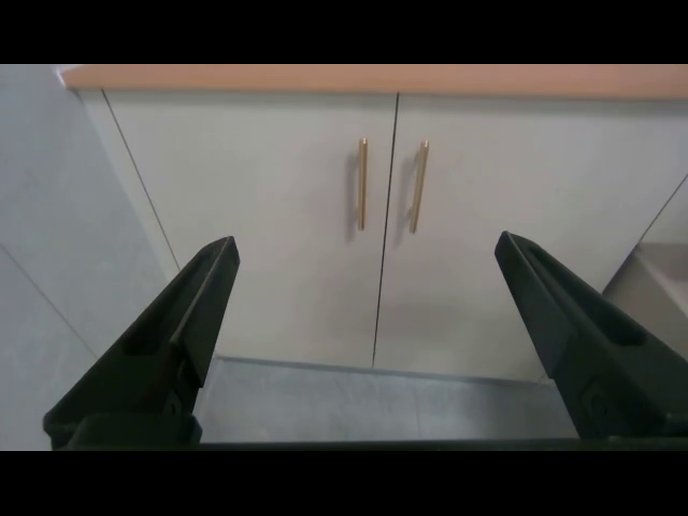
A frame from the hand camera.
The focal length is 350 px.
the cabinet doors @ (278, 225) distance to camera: 0.575 m
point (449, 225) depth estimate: 0.541 m
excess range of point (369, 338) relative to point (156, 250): 0.124 m
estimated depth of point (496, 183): 0.484 m
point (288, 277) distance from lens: 0.660 m
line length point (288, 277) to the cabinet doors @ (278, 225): 0.122 m
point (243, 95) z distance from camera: 0.437 m
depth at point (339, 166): 0.491 m
